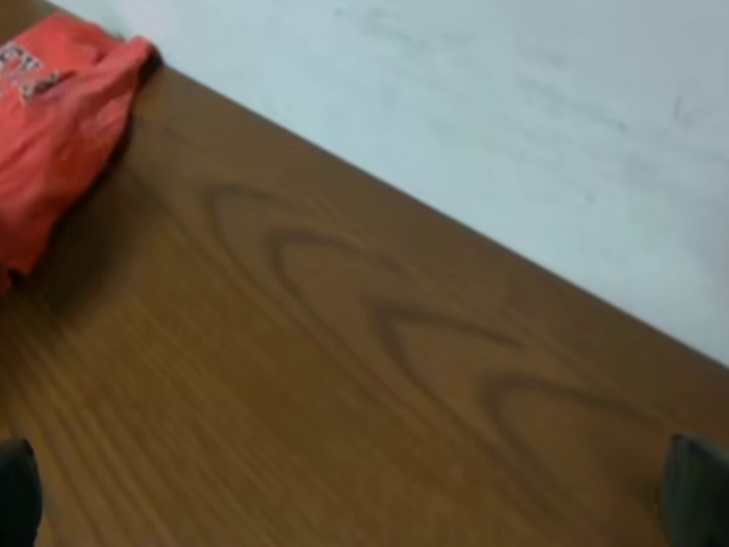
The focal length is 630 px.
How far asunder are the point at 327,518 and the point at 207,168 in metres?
0.331

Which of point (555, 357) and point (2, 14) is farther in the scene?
point (2, 14)

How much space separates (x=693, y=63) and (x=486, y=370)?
21.4 cm

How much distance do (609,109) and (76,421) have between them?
37.9 cm

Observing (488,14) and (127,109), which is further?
(127,109)

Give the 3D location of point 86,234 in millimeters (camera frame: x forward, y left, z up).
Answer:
(520, 233, 33)

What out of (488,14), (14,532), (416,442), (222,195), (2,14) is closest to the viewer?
(14,532)

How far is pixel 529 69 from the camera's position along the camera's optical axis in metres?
0.365

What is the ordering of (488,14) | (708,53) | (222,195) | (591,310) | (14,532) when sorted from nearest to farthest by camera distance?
(14,532) < (708,53) < (488,14) < (591,310) < (222,195)

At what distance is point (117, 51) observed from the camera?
65.3cm

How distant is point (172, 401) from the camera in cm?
41.6

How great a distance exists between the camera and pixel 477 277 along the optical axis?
0.465 m

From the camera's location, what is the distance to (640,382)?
404 millimetres

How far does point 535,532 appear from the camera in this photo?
0.351 m

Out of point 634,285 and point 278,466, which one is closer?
point 278,466

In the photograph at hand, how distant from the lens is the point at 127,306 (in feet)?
1.539

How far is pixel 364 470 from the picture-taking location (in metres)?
0.380

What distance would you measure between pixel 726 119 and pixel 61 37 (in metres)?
0.628

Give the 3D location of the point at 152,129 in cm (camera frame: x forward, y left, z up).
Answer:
(60.4, 20.7, 14.0)

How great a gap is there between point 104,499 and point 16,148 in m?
0.323

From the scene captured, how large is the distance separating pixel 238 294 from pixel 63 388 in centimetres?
13.6

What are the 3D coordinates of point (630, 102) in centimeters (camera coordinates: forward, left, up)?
(33.5, -14.1, 9.1)

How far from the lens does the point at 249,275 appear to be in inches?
18.93
